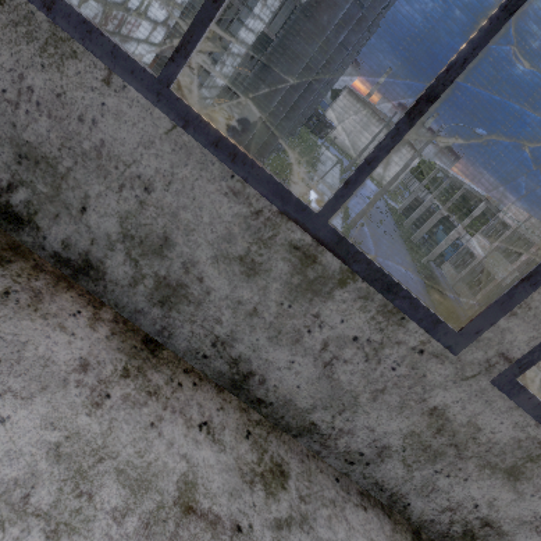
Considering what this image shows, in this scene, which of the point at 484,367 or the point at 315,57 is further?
the point at 315,57

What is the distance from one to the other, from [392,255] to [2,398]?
3537 cm

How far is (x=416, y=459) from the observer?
1.99m

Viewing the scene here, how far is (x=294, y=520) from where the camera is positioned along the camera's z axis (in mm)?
1665

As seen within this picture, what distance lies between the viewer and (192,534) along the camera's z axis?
1.37 meters

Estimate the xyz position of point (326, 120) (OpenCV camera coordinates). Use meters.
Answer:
(7.88, -20.88, 62.44)

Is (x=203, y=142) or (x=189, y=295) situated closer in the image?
(x=203, y=142)

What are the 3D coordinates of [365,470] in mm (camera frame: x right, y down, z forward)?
(448, 944, 2048)

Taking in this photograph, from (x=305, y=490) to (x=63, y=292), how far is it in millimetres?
1271

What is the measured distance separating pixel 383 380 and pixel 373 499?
0.66 m

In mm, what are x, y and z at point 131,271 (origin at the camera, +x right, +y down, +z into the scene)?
(-560, 8, 1832)

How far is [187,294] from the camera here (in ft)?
6.02

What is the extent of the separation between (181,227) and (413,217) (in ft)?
178

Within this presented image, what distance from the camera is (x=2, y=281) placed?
1.64 meters

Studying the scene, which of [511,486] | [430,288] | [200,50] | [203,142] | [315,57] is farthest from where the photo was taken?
[430,288]

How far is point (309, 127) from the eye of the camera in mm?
62832

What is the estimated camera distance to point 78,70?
1.58 meters

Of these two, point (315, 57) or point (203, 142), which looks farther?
point (315, 57)

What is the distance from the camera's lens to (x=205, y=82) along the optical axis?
330 inches

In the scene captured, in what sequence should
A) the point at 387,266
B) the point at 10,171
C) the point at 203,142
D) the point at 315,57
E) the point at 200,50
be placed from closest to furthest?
the point at 203,142
the point at 10,171
the point at 200,50
the point at 315,57
the point at 387,266

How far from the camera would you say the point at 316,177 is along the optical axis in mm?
38153

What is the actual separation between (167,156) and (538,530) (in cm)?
238

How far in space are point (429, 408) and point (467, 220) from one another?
135 feet
